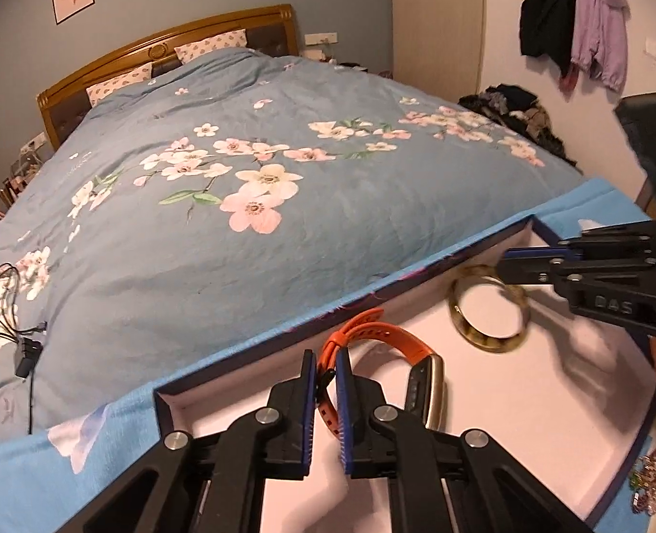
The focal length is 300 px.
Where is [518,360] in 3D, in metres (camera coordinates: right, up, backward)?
(0.127, -0.060, -0.159)

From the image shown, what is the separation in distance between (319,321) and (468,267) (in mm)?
121

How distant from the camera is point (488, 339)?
0.545 ft

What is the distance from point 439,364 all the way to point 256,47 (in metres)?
2.008

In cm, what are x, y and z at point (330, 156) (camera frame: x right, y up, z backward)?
(0.5, 20.3, -51.8)

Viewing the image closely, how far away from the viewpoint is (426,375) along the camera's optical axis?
0.136 meters

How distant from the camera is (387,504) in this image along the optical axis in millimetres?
110

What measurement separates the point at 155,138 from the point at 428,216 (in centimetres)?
64.9

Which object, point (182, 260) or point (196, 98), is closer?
point (182, 260)

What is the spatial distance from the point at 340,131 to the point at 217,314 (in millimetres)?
538

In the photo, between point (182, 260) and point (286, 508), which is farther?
point (182, 260)

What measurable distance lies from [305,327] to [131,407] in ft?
0.429

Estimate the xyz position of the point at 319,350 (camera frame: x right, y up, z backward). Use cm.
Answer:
(-0.5, -5.0, -17.1)

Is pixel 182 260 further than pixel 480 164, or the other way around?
pixel 480 164

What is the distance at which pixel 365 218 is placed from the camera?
36.4 centimetres

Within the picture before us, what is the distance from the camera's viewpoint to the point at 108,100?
1090 millimetres

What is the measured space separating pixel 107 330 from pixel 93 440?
0.152 meters

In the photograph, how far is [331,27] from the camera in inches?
64.89

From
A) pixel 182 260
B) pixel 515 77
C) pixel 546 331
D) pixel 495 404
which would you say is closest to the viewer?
pixel 495 404

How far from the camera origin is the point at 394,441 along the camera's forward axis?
2.51 inches

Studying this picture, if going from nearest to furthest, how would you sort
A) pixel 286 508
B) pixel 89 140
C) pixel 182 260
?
1. pixel 286 508
2. pixel 182 260
3. pixel 89 140

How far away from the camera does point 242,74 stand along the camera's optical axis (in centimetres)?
119.0

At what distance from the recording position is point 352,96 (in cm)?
84.2
